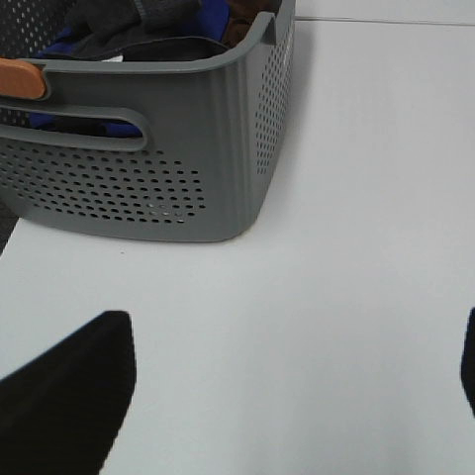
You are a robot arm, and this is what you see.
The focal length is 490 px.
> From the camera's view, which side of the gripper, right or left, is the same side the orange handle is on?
Left.
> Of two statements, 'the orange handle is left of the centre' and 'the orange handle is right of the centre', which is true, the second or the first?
The first.
